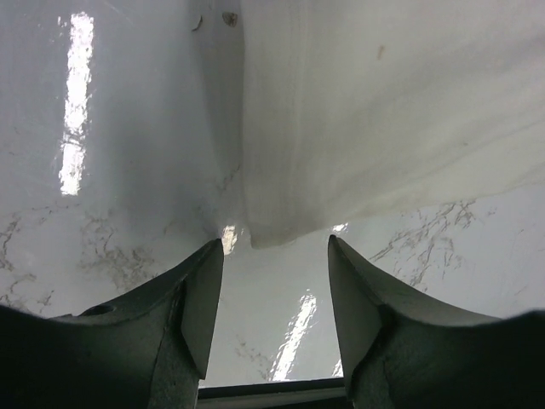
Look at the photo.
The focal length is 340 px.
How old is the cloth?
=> The photo can't show how old it is.
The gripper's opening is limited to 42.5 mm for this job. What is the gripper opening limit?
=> 42.5 mm
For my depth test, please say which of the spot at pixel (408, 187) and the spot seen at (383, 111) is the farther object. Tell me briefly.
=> I think the spot at pixel (408, 187).
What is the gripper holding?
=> The gripper doesn't appear to be holding anything.
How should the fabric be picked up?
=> Pinch it gently near a corner or edge and lift slowly so it doesn't slip or bunch up.
